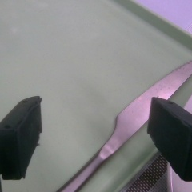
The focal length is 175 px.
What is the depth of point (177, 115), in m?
0.078
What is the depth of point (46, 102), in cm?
17.6
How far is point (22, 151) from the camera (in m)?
0.070
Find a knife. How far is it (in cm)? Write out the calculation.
Pixel: (145, 106)
Edge pixels: (121, 112), (139, 129)
Size in pixels = √((139 - 121)² + (129 - 112)²) = 25 px
Physical size ≈ 2.1 cm
Distance from the camera = focal length · physical size / size in pixels = 175 · 2.1 / 25 = 14.7 cm
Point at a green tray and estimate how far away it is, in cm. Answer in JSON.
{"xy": [9, 52], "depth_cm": 20.5}
